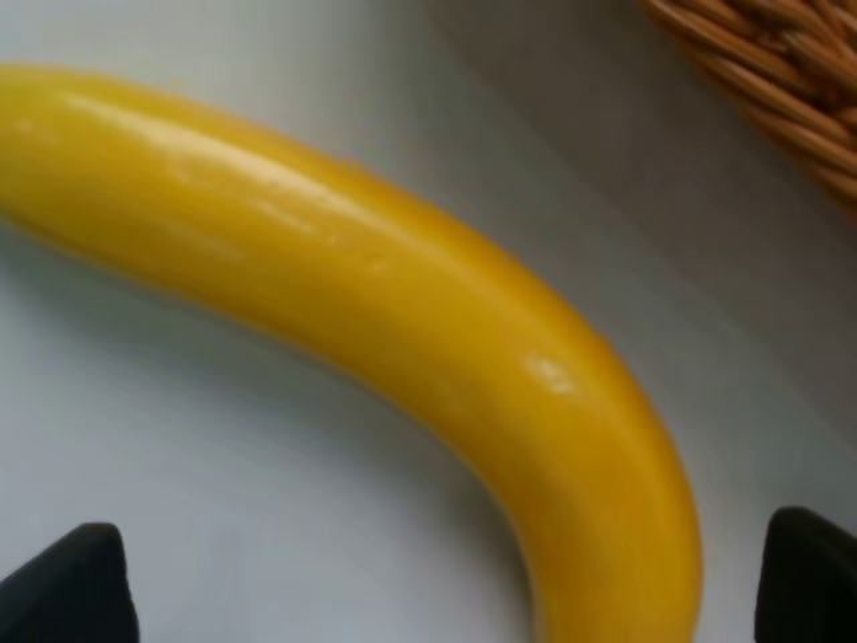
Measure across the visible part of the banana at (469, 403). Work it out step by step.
Real size ≈ 17.4 cm
Endpoints: (41, 67), (701, 586)
Apparent size = √((701 − 41)² + (586 − 67)²) = 840 px
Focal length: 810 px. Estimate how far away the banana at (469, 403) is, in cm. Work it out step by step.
Distance = focal length × real size / apparent size = 810 × 17.4 / 840 = 16.8 cm
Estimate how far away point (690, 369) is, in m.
0.210
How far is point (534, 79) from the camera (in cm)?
19.5
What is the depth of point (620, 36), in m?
0.196
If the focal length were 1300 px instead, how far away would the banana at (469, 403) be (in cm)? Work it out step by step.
Distance = focal length × real size / apparent size = 1300 × 17.4 / 840 = 26.9 cm
